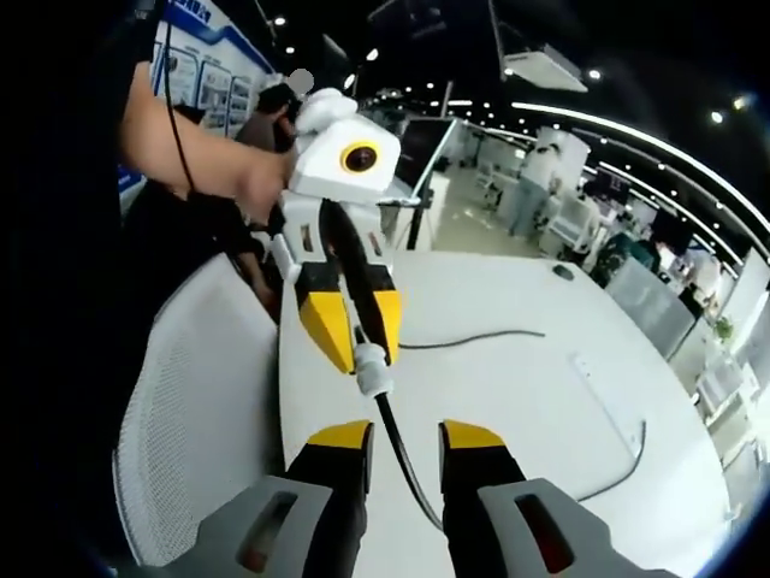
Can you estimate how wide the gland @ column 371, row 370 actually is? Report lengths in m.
0.016 meters
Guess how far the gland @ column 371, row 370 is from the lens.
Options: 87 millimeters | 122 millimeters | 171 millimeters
122 millimeters
